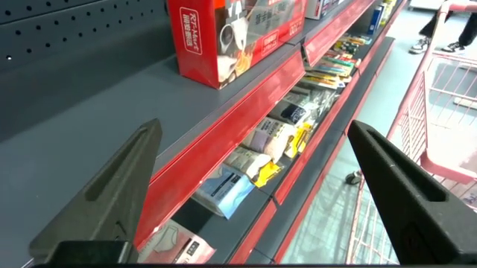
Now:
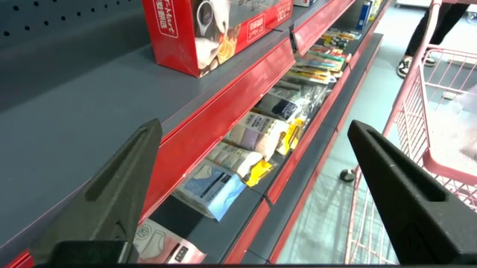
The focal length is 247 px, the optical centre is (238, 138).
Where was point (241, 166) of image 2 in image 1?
[250, 167]
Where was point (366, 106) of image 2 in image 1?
[374, 109]
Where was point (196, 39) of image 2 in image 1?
[218, 57]
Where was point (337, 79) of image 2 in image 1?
[346, 84]
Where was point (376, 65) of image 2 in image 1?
[386, 67]
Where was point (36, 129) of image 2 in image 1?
[79, 133]
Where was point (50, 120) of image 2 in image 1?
[90, 125]
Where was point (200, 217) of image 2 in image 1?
[211, 214]
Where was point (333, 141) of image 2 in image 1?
[340, 144]
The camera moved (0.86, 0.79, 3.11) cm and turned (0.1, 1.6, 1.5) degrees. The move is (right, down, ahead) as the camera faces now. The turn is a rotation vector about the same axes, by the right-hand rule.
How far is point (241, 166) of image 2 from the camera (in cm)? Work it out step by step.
In image 1: (250, 167)
Lens distortion: small
With the camera's turn undone = (250, 167) rotated by (-0.1, -1.6, -1.5) degrees = (244, 167)
Disparity in x = 244 - 241 = 3 px, too small to triangulate
Estimated depth: about 68.0 cm
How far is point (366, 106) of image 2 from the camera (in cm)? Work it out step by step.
In image 1: (374, 109)
Lens distortion: small
With the camera's turn undone = (374, 109) rotated by (-0.1, -1.6, -1.5) degrees = (364, 106)
Disparity in x = 364 - 366 = -2 px, too small to triangulate
Estimated depth: about 180.2 cm
